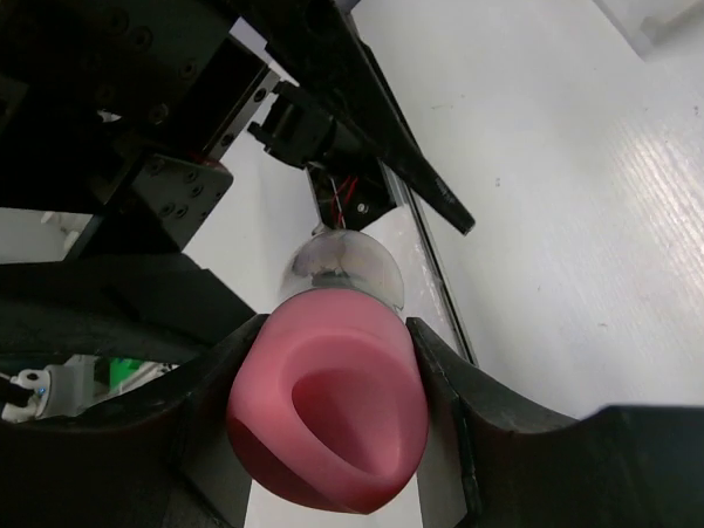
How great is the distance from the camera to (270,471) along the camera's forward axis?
0.288 ft

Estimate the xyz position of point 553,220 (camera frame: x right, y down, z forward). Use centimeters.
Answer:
(17.5, -3.8, 39.7)

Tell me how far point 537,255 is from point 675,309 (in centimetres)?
11.1

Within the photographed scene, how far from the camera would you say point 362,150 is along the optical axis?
1.786 feet

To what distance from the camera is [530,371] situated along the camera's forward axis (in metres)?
0.379

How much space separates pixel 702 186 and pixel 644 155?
0.049m

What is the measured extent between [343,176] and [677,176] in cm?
34.1

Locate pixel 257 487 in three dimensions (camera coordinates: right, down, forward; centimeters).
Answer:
(-11.8, 27.7, 56.6)

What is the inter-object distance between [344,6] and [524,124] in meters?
0.411

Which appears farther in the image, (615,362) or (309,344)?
(615,362)

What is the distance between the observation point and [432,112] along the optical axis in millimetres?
519

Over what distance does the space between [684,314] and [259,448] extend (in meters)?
0.341

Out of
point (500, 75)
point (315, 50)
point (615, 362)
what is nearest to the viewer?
point (315, 50)

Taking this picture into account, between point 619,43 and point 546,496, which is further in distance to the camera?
point 619,43

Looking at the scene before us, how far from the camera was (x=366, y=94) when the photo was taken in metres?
0.119

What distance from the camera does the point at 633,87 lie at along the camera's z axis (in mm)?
378

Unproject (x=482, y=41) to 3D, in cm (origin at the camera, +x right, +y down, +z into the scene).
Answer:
(14.1, -24.2, 49.5)

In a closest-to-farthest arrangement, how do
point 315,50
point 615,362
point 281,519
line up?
point 315,50, point 615,362, point 281,519

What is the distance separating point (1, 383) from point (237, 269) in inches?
24.00

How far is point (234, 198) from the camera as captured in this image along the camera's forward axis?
30.02 inches

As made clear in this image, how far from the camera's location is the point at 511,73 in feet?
1.512

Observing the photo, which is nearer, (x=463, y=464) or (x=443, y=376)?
(x=463, y=464)

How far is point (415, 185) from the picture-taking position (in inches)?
5.41
